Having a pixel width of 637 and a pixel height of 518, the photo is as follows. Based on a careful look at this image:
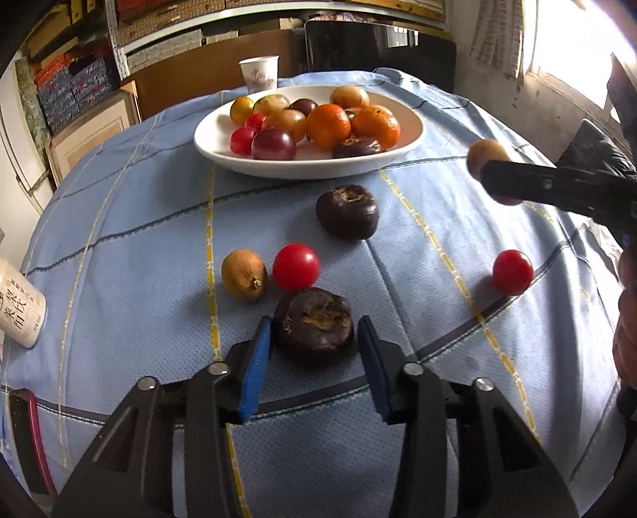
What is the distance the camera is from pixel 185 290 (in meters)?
0.146

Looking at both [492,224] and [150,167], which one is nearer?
[492,224]

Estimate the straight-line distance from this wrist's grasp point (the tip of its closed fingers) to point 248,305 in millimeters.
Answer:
42

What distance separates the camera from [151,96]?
790 mm

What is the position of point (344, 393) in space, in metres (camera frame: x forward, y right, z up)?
(0.109, 0.015, -0.066)

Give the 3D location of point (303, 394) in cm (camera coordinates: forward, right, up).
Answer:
(11.0, -0.6, -6.6)

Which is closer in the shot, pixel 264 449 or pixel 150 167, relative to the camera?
pixel 264 449

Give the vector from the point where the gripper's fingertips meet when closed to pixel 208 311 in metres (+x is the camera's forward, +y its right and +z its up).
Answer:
(0.007, -0.065, 0.005)

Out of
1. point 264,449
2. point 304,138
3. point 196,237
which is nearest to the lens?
point 264,449

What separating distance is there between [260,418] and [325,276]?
9.1cm

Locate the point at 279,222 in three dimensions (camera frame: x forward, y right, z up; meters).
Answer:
(0.179, -0.026, 0.030)

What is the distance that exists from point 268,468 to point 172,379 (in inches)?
2.85

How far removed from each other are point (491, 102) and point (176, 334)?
1780 millimetres

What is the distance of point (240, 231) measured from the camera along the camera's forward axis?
6.87 inches

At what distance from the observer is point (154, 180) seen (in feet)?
0.759

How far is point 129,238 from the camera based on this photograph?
0.582ft

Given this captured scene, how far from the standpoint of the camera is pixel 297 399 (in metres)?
0.109

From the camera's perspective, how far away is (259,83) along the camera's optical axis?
349 mm

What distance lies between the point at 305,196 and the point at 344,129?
74 mm

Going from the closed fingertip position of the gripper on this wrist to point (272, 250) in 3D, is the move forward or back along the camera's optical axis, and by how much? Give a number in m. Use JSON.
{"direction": "forward", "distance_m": 0.033}

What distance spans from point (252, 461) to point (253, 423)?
21mm

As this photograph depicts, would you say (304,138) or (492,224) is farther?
(304,138)

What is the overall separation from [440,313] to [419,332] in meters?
0.020

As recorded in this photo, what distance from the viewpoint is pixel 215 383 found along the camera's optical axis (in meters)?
0.067

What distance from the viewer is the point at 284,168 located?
6.50 inches

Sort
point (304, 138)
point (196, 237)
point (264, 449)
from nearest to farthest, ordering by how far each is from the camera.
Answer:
point (264, 449), point (196, 237), point (304, 138)

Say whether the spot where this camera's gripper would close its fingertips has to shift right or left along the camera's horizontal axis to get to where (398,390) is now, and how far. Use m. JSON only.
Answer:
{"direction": "right", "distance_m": 0.027}
